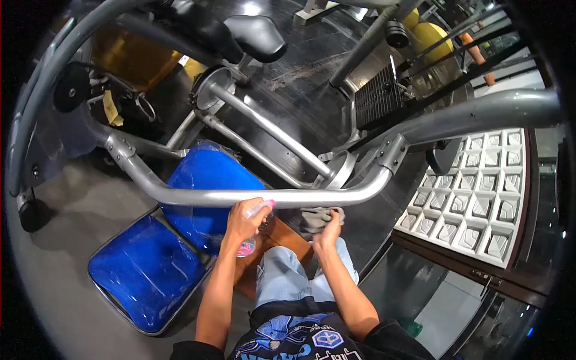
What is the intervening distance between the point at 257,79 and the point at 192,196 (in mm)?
958

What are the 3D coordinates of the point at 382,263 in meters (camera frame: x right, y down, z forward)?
(0.862, 0.713, 1.398)

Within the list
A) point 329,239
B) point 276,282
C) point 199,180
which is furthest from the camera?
point 199,180

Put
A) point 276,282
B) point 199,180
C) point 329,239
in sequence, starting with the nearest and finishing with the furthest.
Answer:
point 329,239
point 276,282
point 199,180

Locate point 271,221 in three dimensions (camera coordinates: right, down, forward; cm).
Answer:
(-7.6, 17.6, 85.4)

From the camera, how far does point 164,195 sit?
1.609ft

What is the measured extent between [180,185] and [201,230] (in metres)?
0.196

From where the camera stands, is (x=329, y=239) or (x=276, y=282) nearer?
(x=329, y=239)

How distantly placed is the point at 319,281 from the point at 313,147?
839mm

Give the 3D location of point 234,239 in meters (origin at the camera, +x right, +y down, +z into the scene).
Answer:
(-0.110, 0.113, 0.358)

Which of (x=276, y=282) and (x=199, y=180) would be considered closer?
(x=276, y=282)

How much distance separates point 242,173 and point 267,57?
26.32 inches

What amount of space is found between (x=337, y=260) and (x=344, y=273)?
0.121 feet

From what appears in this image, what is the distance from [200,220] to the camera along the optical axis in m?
0.653

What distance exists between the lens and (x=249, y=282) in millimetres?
832

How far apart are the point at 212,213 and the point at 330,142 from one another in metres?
0.879

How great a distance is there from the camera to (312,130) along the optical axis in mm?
1164

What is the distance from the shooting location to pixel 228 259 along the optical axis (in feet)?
1.104

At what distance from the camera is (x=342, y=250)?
697 mm

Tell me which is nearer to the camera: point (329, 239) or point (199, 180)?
point (329, 239)

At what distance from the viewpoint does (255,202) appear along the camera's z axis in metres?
0.413

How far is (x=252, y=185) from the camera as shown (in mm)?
716

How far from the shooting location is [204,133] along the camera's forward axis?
1072 millimetres
